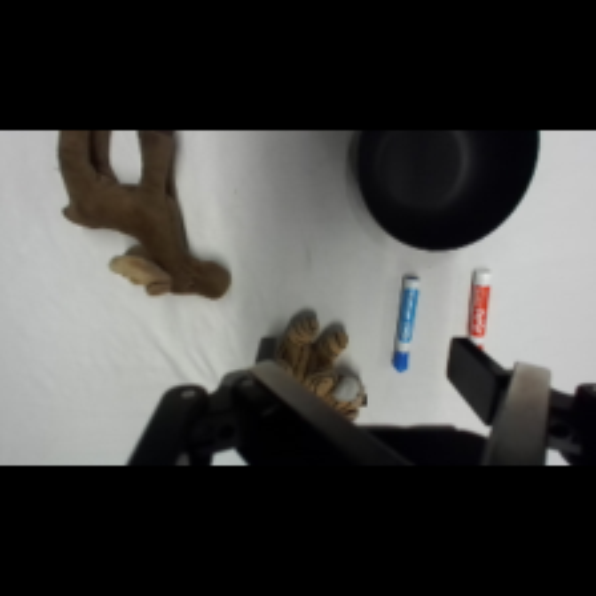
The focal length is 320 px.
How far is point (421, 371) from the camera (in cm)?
43.9
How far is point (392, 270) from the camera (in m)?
0.398
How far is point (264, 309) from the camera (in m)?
0.406
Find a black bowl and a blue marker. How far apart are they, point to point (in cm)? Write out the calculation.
Black bowl: pixel (429, 190), depth: about 37.3 cm
Blue marker: pixel (411, 294), depth: about 39.2 cm
Gap in the image plane: about 12.1 cm
Depth gap = 39.2 - 37.3 = 1.9 cm
Distance = sqrt(gap in the image plane^2 + depth gap^2) = sqrt(12.1^2 + 1.9^2) = 12.2 cm
